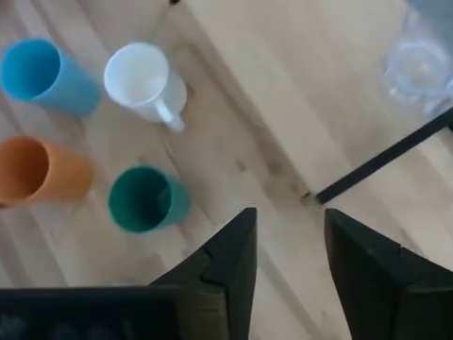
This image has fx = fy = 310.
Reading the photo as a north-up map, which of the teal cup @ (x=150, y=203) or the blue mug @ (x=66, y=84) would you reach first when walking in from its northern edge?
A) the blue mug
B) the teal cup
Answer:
A)
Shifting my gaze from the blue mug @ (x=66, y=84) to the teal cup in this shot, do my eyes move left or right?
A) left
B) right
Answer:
B)
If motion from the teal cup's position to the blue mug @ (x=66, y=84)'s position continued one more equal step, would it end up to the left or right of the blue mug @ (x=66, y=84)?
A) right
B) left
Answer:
B)
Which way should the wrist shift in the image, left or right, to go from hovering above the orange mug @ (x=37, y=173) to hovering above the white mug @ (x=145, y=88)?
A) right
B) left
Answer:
A)
